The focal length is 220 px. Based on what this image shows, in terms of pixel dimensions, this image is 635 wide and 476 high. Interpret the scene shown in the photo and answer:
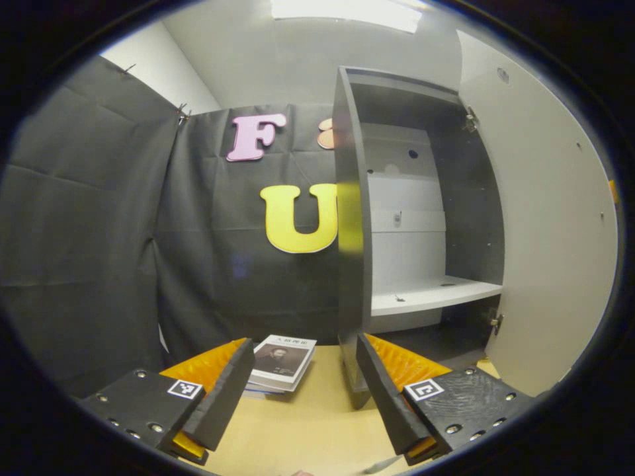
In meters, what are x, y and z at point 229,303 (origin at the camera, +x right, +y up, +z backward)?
(-0.387, -0.328, -0.835)

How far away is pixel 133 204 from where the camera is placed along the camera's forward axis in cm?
62.2

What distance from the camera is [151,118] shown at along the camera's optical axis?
63.5 cm

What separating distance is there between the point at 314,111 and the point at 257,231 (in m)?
0.81

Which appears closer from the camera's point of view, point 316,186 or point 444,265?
point 444,265

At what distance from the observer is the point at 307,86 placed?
6.008ft

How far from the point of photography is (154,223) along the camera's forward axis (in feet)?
2.51

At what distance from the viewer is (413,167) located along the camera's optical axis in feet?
2.22

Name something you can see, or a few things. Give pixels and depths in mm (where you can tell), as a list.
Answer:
- pale wooden tabletop (307, 423)
- cabinet door (545, 218)
- white shelf (432, 294): 416 mm

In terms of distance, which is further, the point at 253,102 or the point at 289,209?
the point at 253,102

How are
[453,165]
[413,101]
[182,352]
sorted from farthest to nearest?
[182,352] → [453,165] → [413,101]

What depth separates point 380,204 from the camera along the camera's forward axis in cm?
66.2

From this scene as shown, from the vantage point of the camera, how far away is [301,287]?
2.804 feet

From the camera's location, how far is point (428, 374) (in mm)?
81

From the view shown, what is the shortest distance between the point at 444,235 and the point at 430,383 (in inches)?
28.24

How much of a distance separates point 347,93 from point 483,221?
20.05 inches

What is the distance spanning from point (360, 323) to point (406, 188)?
541mm

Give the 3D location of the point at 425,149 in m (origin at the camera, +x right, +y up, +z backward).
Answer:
(0.428, 0.394, -0.684)
